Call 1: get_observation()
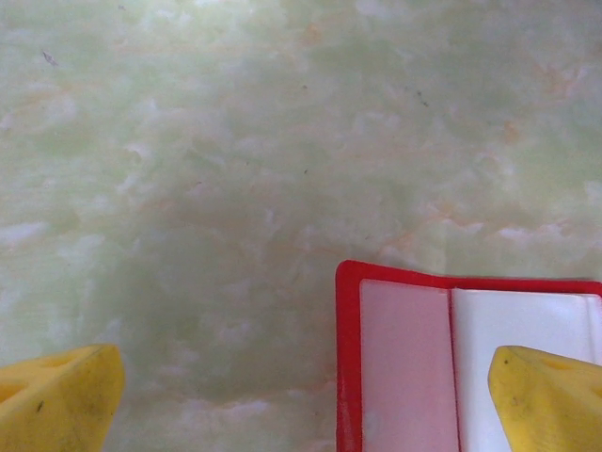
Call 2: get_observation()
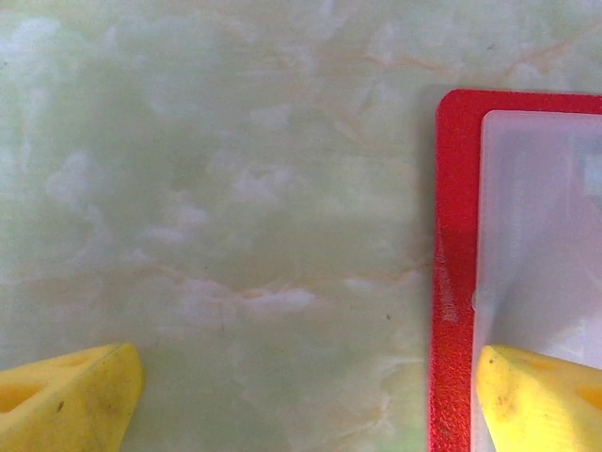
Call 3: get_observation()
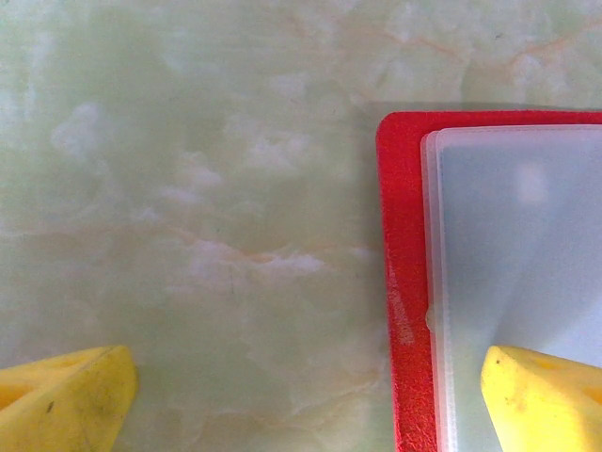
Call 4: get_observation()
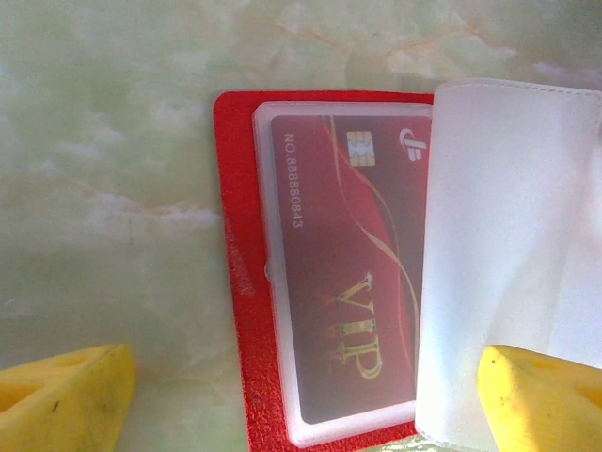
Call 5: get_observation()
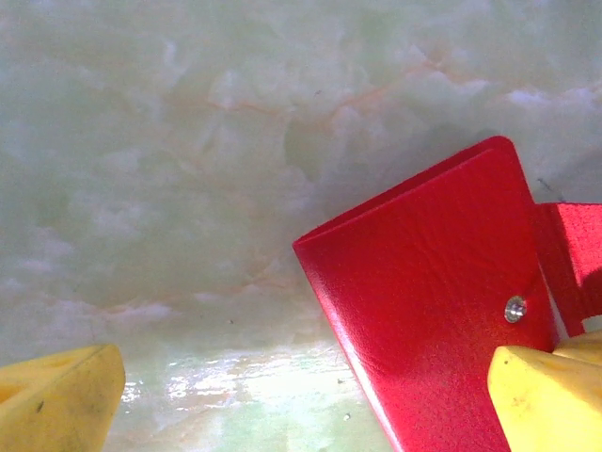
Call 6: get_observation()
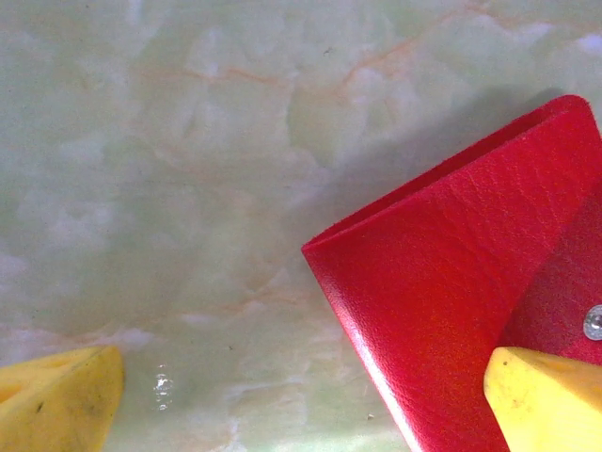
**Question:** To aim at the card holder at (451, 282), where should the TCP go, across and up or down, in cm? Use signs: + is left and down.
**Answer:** [-3.4, -1.9]

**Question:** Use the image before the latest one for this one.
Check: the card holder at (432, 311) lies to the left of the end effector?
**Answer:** no

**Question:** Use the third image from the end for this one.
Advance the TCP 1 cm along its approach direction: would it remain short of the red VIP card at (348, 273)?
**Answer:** yes

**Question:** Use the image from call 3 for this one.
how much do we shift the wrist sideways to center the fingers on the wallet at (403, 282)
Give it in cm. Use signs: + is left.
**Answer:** -2.6

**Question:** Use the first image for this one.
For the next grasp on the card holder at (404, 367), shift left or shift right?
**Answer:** right

